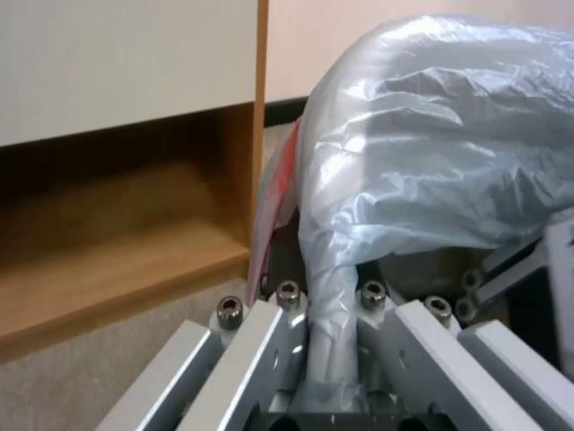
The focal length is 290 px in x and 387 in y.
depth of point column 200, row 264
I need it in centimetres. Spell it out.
Forty-five centimetres.
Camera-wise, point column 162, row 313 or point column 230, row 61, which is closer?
Point column 230, row 61.
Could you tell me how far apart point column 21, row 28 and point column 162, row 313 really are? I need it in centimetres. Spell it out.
Thirty-six centimetres.
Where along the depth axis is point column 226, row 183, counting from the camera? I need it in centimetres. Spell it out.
Fifty-four centimetres.
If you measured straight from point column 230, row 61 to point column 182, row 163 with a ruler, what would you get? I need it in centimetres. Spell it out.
Thirty-four centimetres.
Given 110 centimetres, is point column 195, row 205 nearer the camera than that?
Yep.
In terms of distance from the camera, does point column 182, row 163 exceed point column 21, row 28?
Yep.
